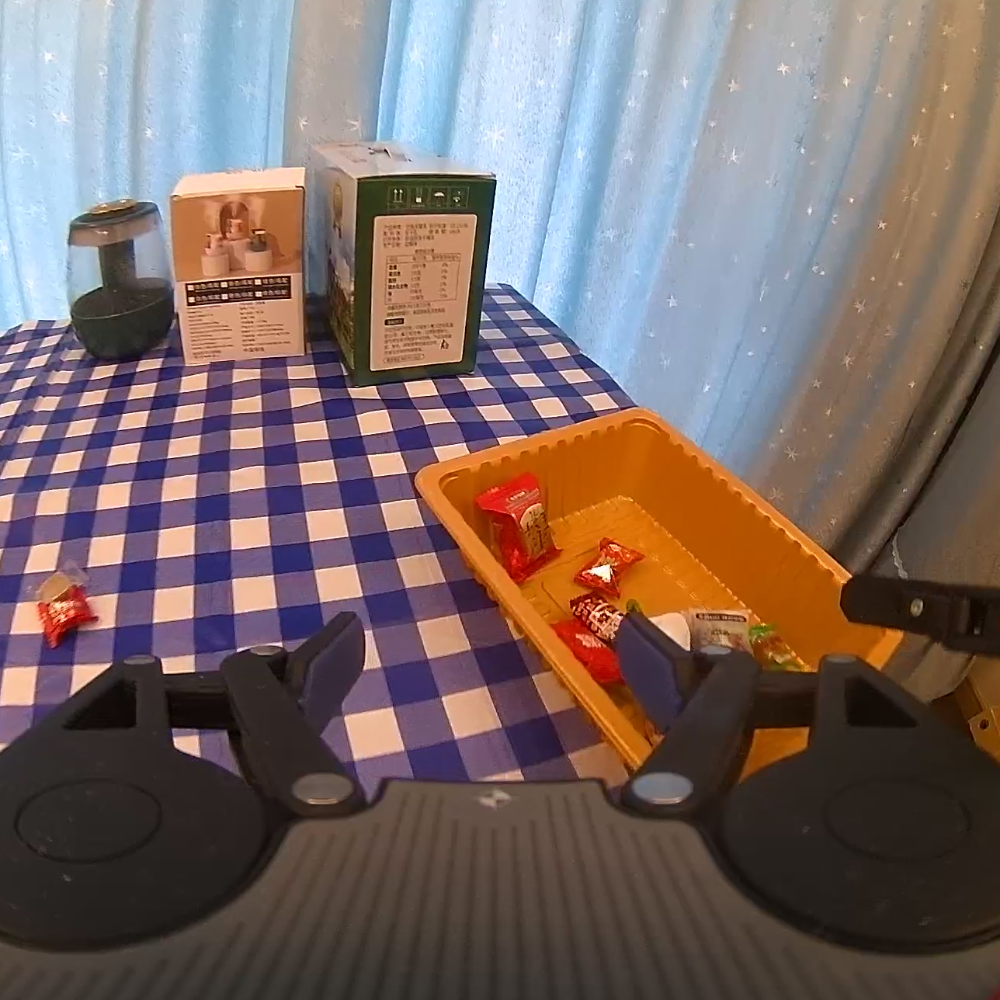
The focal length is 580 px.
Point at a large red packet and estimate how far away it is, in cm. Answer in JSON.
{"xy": [519, 527], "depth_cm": 37.1}
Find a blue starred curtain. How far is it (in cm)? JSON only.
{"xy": [663, 185], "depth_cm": 76.1}
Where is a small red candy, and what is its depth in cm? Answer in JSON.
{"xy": [609, 570], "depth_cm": 38.2}
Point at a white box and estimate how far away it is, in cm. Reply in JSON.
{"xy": [241, 263], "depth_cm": 50.0}
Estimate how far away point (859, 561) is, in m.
1.191
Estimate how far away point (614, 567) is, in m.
0.385
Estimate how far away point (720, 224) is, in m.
0.790
